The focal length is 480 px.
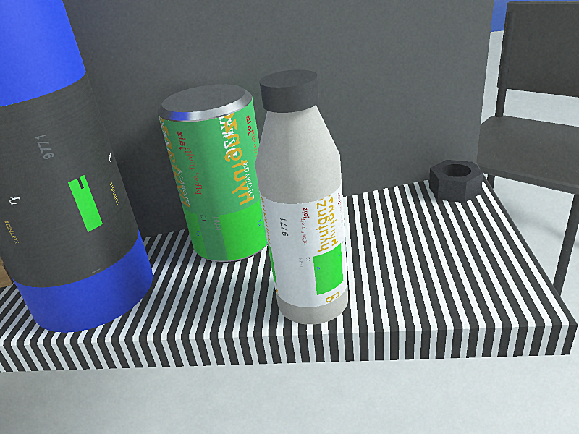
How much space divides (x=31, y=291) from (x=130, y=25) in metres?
0.190

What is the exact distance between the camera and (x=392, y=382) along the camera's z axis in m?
1.371

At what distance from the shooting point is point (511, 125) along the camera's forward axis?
5.491 feet

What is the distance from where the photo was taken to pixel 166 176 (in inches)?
15.34

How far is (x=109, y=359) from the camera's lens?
0.323m

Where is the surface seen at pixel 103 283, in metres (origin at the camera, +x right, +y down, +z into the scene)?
(-0.122, 0.044, 0.313)

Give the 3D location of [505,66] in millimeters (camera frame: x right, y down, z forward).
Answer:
(747, -522, 1648)

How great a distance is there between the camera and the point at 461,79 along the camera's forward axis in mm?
401

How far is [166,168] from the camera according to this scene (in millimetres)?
386

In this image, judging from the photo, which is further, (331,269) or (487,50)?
(487,50)

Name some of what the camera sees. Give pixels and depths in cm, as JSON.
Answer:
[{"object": "nut", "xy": [455, 185], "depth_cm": 39.9}, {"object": "can", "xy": [216, 169], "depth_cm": 32.3}, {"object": "bottle", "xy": [302, 200], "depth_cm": 25.5}]

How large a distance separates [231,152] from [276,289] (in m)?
0.096

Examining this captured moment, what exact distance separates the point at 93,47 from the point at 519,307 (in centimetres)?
33.1

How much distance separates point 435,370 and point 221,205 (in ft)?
4.067

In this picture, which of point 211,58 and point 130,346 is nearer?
point 130,346

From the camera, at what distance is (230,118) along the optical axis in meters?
0.310

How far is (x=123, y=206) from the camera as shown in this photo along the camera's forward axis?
31.9 cm

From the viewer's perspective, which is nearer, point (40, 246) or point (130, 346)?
point (40, 246)
